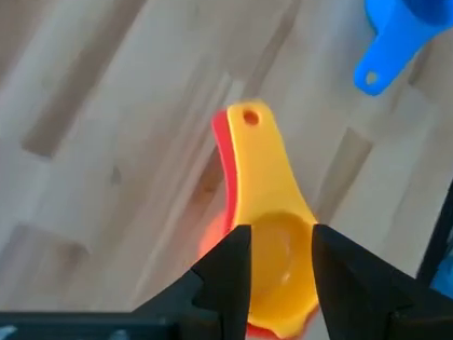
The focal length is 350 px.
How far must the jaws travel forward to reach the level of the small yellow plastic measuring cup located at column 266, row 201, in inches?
4
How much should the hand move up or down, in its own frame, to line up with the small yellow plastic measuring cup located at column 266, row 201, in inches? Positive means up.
-1
